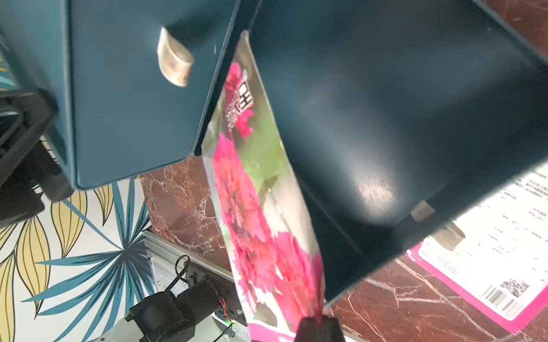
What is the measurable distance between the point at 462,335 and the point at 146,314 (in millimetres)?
469

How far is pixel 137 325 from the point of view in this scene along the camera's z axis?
50.3 centimetres

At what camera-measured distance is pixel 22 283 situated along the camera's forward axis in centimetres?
67.4

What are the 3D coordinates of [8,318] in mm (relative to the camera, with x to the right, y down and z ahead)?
(-520, 275, 667)

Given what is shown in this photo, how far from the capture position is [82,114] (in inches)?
6.01

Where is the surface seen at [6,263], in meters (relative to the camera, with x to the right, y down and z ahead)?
(-0.514, 0.170, 0.653)

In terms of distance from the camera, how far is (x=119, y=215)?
2.580 ft

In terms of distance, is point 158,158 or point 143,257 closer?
point 158,158

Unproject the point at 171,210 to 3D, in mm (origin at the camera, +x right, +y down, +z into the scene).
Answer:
(-215, 79, 669)

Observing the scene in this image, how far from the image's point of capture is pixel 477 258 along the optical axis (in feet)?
0.78

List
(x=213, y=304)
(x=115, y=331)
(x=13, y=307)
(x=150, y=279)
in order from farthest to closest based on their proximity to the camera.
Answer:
1. (x=150, y=279)
2. (x=13, y=307)
3. (x=213, y=304)
4. (x=115, y=331)

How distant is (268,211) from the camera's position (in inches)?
4.76

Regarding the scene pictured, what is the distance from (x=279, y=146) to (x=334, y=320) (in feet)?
0.19

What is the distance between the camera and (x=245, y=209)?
0.14 meters

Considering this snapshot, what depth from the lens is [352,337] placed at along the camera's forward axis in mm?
382

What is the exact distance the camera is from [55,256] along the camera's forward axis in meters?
0.71

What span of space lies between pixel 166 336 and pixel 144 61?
1.575ft

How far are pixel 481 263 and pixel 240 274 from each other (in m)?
0.22

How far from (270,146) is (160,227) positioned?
0.69 metres

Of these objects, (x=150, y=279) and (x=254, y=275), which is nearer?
(x=254, y=275)

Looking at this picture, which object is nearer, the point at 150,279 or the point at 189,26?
the point at 189,26

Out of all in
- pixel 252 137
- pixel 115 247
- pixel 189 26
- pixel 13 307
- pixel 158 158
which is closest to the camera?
pixel 252 137

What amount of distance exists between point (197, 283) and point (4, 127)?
46.6cm
